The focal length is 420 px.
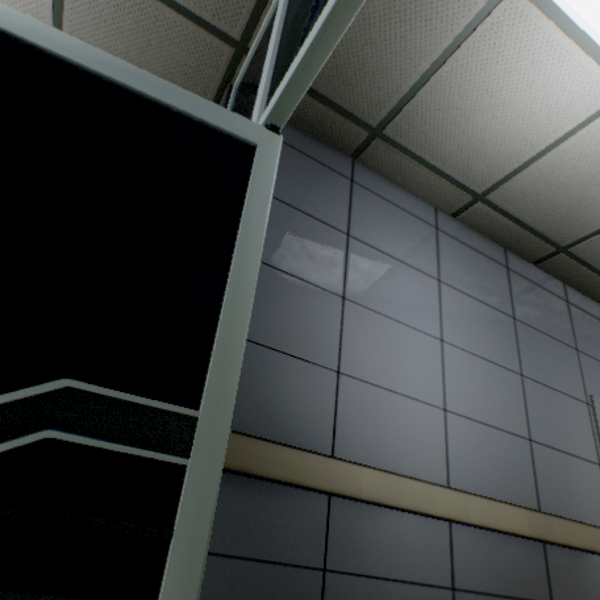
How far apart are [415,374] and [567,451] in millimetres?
1495

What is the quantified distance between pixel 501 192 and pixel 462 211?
302mm

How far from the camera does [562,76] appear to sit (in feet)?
8.66

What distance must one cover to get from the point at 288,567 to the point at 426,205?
2.78 m

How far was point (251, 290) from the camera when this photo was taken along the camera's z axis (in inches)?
46.5

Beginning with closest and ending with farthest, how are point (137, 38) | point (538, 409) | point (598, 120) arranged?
point (137, 38) < point (598, 120) < point (538, 409)

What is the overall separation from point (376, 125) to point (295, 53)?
5.10ft

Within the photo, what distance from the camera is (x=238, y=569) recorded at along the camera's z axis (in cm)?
162

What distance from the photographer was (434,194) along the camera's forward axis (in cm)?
342

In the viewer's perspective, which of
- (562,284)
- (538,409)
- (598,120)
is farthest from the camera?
(562,284)

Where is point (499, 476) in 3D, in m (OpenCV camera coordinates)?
(1.25, 1.13, 2.66)

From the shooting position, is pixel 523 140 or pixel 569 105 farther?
pixel 523 140

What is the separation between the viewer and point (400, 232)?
3.16m

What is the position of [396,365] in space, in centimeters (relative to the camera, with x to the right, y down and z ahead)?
(58, 41, 259)

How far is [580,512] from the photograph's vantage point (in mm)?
2943

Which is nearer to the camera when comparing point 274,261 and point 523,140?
point 274,261

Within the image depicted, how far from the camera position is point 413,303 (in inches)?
115

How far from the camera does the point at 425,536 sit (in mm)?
2177

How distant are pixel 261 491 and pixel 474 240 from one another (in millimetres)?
2777

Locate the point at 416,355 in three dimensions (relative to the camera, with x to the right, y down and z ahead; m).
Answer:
(0.73, 0.37, 2.71)

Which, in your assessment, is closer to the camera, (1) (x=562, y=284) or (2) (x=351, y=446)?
(2) (x=351, y=446)

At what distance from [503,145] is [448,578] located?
8.79ft

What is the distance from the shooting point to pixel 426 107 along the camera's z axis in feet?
9.34
